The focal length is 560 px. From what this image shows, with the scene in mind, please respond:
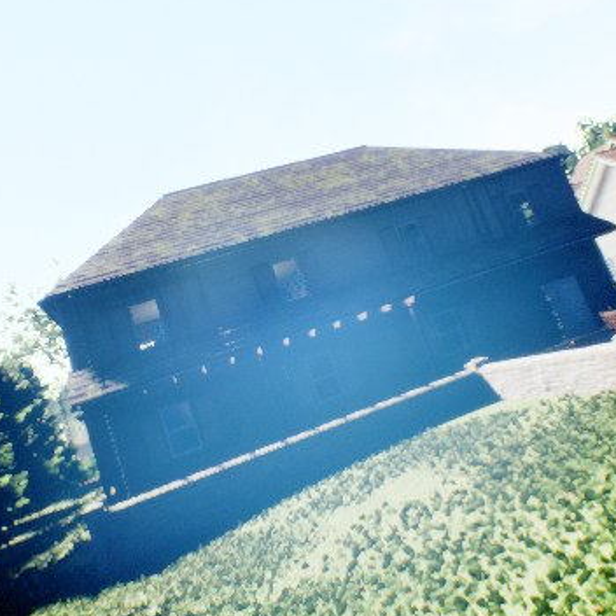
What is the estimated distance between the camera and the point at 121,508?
12005 millimetres

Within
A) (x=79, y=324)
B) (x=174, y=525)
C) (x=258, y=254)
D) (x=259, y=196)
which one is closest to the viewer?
(x=174, y=525)

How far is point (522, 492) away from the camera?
7.46 meters

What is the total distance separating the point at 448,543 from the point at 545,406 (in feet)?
19.6

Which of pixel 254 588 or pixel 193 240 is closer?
pixel 254 588

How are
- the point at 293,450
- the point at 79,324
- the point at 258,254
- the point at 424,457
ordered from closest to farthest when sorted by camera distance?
1. the point at 424,457
2. the point at 293,450
3. the point at 79,324
4. the point at 258,254

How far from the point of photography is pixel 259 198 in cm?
2243

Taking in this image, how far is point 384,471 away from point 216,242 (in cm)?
1067

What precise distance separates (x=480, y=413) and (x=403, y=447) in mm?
2108

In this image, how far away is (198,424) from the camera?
57.9 feet

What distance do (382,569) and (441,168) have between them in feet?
62.6

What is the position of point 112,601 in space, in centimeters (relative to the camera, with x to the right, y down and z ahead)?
(-376, 558, 1070)

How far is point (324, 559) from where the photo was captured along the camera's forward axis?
812 cm

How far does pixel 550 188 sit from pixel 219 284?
14.1 meters

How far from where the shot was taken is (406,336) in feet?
66.4

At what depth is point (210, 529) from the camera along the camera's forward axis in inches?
489

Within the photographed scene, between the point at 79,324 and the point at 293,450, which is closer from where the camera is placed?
the point at 293,450

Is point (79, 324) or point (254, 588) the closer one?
point (254, 588)

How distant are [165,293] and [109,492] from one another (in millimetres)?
6717

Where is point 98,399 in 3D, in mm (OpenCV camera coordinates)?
(-5996, 2592, 15647)

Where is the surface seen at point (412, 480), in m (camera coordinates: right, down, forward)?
(1.79, 3.02, 10.20)

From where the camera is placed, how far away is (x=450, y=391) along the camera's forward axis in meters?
14.7

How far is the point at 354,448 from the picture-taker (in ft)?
44.9
